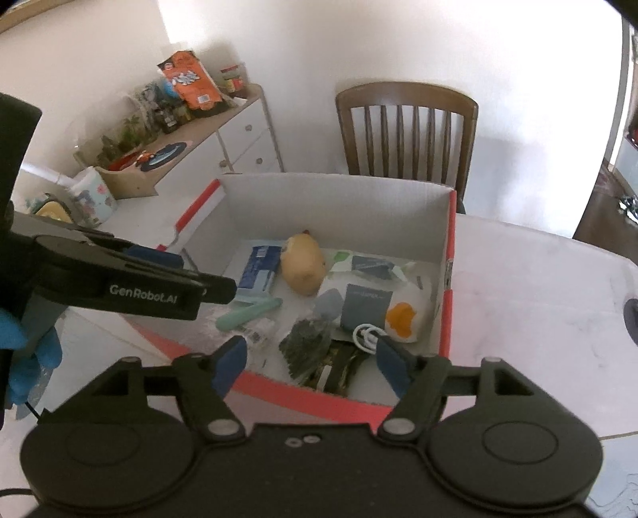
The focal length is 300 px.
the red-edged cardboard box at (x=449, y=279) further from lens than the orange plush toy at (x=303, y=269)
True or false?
false
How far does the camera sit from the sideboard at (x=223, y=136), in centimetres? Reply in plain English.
From the viewpoint of this photo, the sideboard at (x=223, y=136) is 79.7 centimetres away.
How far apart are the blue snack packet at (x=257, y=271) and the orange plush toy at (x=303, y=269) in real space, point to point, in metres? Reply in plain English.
The segment joining the blue snack packet at (x=257, y=271) and the orange plush toy at (x=303, y=269) has a length of 0.073 metres.
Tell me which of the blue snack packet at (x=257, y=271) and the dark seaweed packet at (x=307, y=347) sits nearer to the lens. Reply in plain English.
Between the blue snack packet at (x=257, y=271) and the dark seaweed packet at (x=307, y=347), the one closer to the camera is the dark seaweed packet.
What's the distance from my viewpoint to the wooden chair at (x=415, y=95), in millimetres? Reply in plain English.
From where the picture was taken, the wooden chair at (x=415, y=95) is about 760 millimetres away.
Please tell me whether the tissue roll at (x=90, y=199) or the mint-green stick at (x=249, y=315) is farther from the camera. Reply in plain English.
Of the tissue roll at (x=90, y=199) and the mint-green stick at (x=249, y=315), the one with the larger depth is the tissue roll.
